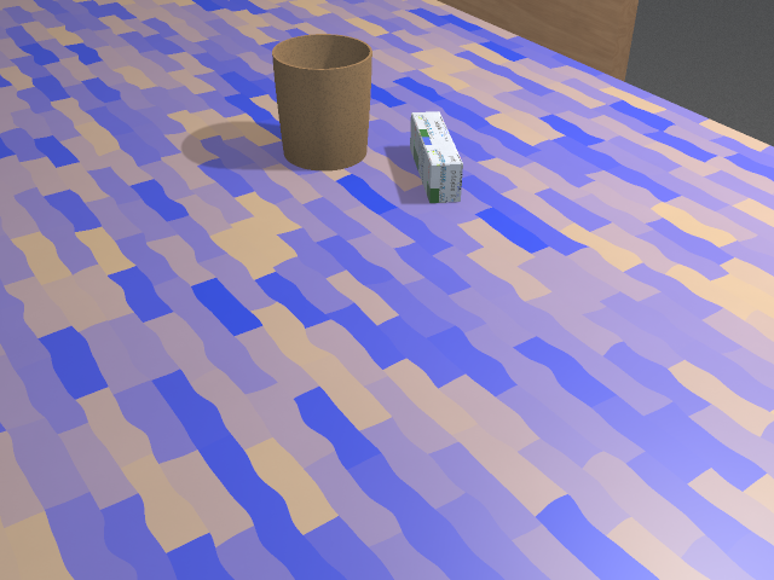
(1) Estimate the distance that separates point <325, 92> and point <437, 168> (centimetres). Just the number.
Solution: 9
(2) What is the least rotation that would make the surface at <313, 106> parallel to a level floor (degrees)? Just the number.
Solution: 87
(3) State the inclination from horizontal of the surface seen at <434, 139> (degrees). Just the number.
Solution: 0
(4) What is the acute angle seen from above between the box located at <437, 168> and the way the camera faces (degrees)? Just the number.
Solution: 9
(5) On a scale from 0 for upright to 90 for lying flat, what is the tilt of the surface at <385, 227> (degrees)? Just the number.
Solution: 90
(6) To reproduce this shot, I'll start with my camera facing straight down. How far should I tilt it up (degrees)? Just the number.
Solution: 55
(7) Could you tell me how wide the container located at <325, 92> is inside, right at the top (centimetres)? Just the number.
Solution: 6
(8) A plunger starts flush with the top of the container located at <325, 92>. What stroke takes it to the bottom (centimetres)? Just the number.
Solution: 7
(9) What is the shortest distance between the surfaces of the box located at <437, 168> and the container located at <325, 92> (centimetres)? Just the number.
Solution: 3
